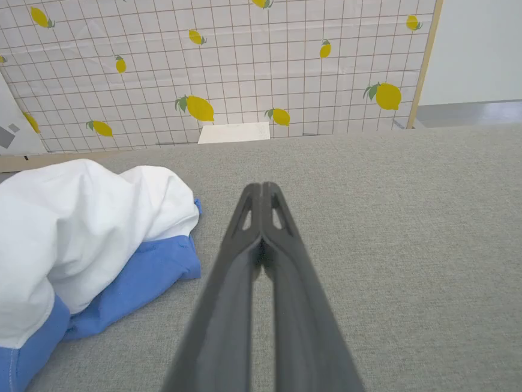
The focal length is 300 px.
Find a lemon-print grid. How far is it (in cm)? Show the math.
Position in the image: (258, 69)
Edge pixels: (5, 59), (421, 59)
Apparent size = 421 - 5 = 416 px
True size ≈ 123.8 cm
Distance from the camera = focal length × true size / apparent size = 300 × 123.8 / 416 = 89.3 cm
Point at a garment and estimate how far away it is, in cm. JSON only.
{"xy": [68, 248], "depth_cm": 21.1}
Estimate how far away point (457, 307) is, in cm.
21.7
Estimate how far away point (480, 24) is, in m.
0.972
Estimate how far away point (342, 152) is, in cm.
40.8
